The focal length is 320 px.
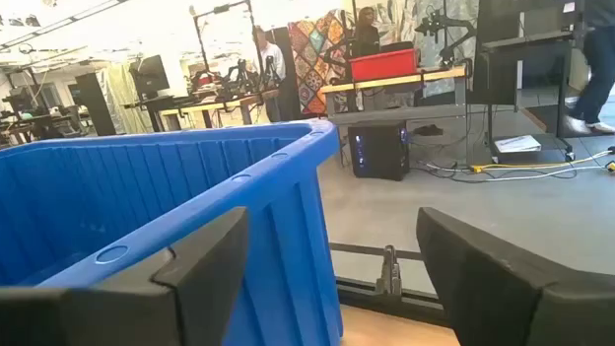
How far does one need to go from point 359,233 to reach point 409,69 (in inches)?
61.52

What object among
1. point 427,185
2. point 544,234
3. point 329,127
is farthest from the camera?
point 427,185

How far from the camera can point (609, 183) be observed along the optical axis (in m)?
2.140

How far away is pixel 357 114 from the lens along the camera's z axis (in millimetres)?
3059

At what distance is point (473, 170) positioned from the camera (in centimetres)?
267.9

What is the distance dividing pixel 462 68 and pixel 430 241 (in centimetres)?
291.9

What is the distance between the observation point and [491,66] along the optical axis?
8.729ft

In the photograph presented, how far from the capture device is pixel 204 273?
0.070 metres

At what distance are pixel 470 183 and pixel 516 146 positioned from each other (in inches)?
26.38

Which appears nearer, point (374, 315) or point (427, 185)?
point (374, 315)

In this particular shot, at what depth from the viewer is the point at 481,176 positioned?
2.558m

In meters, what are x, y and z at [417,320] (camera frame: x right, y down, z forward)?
(0.104, 0.140, 0.302)

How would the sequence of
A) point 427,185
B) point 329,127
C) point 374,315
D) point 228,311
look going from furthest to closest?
point 427,185 > point 374,315 > point 329,127 > point 228,311

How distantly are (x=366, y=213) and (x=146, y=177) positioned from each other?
6.862ft

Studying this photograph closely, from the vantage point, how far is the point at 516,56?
2512mm

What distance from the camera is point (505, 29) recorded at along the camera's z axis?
2.535 m

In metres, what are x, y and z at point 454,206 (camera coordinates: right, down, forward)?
(1.020, 0.232, 2.207)

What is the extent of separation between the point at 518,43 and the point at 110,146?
293.5cm

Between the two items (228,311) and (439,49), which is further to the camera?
(439,49)

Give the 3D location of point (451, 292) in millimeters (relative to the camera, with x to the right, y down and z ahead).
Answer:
(39, 32, 87)

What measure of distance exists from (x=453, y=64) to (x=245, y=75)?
7.047 feet

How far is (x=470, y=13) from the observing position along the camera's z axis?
9.231 feet

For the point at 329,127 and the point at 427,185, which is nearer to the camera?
the point at 329,127
